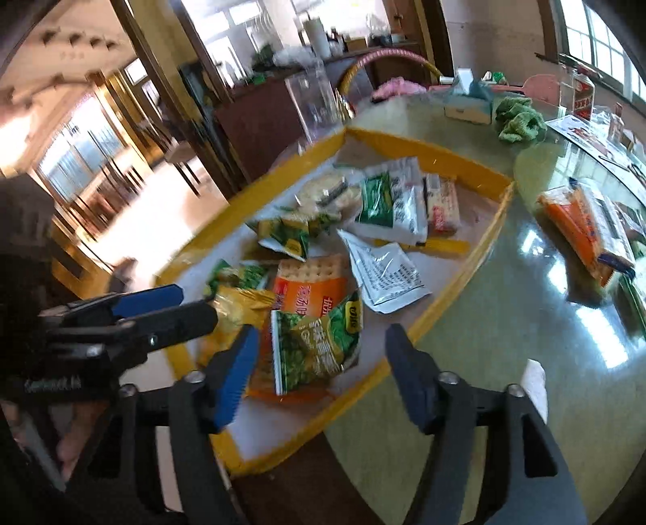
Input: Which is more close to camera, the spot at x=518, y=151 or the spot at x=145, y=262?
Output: spot at x=518, y=151
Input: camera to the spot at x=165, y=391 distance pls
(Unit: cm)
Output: 6.7
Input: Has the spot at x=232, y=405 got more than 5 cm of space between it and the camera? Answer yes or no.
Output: yes
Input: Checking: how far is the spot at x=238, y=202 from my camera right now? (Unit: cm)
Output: 26.5
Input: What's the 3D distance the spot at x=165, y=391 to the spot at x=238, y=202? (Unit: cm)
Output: 23.3
